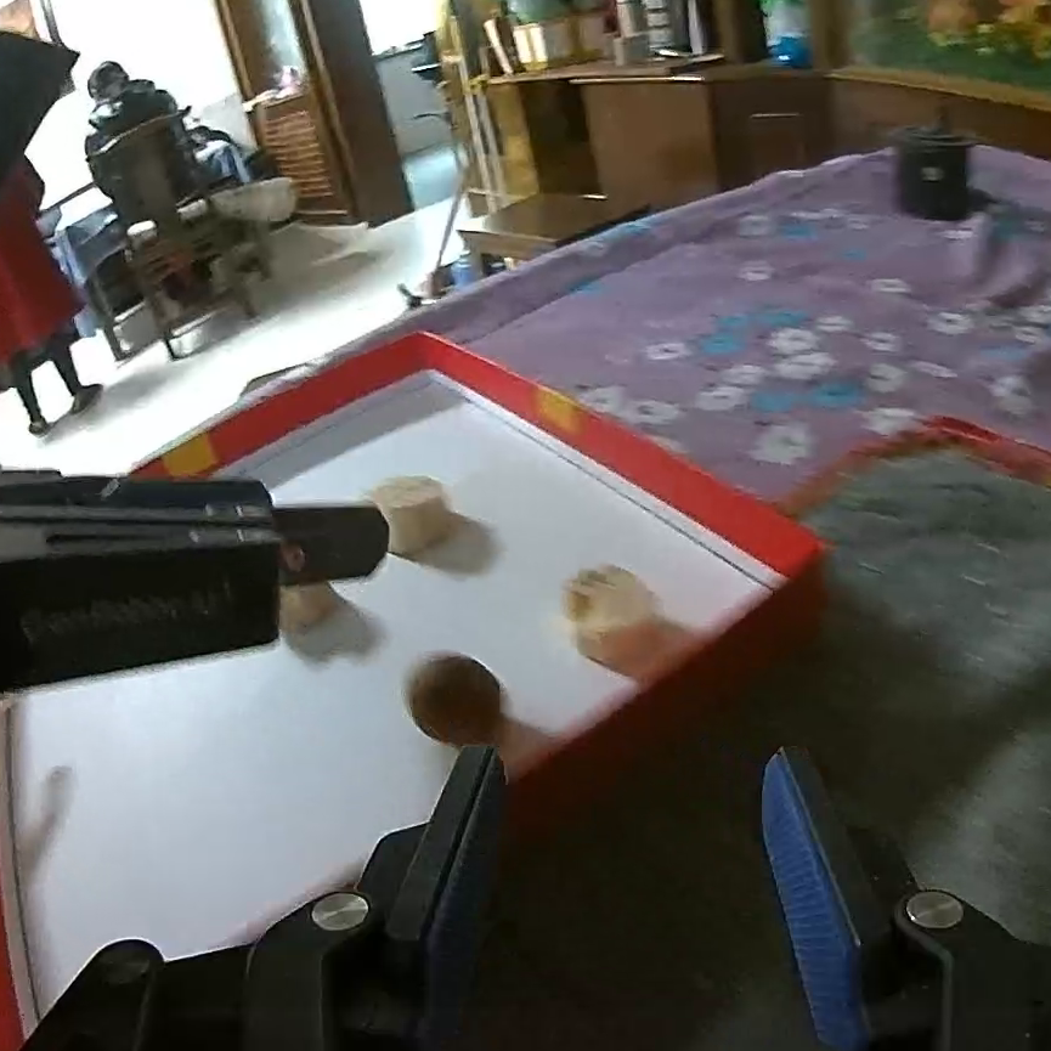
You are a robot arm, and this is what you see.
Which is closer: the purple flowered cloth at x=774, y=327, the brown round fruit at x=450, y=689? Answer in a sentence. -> Between the purple flowered cloth at x=774, y=327 and the brown round fruit at x=450, y=689, the one more in the foreground is the brown round fruit.
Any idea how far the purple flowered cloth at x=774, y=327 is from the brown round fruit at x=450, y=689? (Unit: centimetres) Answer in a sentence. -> Between the purple flowered cloth at x=774, y=327 and the brown round fruit at x=450, y=689, the distance is 26 centimetres.
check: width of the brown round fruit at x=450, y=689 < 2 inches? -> Yes
